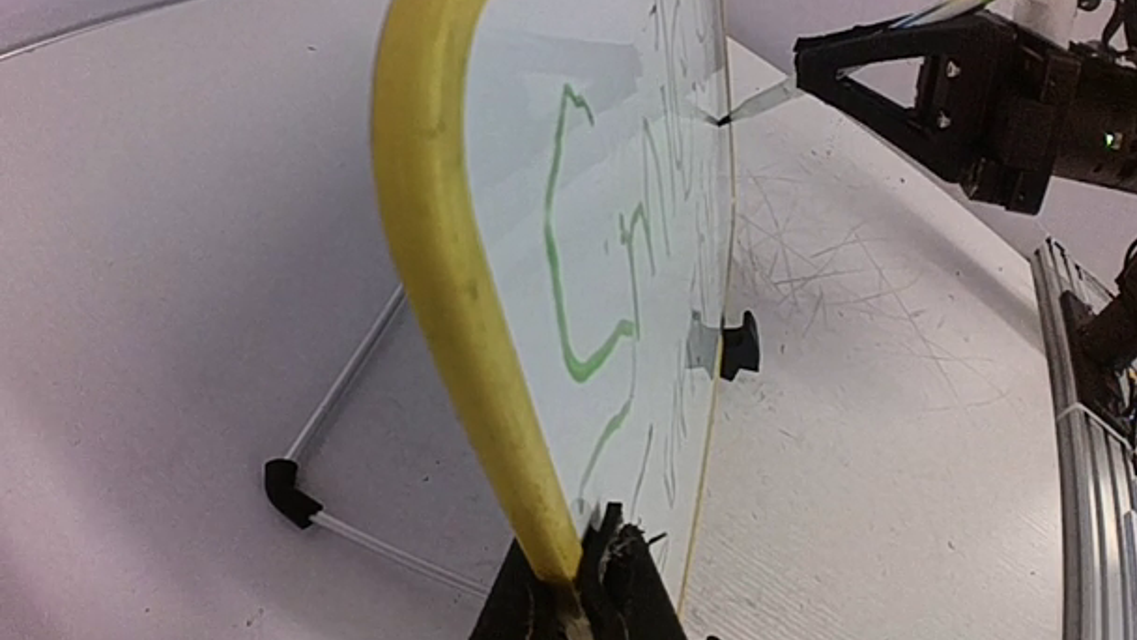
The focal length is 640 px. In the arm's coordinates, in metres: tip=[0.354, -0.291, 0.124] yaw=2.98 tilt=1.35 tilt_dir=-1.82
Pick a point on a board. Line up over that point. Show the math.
Board: at (554, 154)
Spot straight below the gripper: (584, 549)
Offset right in the image ≈ -0.024 m
Offset up in the image ≈ 0.027 m
Image right, in the arm's axes = (cos(yaw), sin(yaw)) = (cos(2.98), sin(2.98)) = (-0.987, 0.161)
Image up, in the arm's axes = (-sin(yaw), cos(yaw)) = (-0.161, -0.987)
Move = offset right × image right + offset up × image up = -0.024 × (-0.987, 0.161) + 0.027 × (-0.161, -0.987) = (0.019, -0.031) m
Goal = tip + move = (0.354, -0.291) + (0.019, -0.031) = (0.373, -0.322) m
Length of the move = √(0.019² + (-0.031)²) = 0.036 m
Already lined up (within 0.02 m)? 0.036 ≥ 0.02, so no
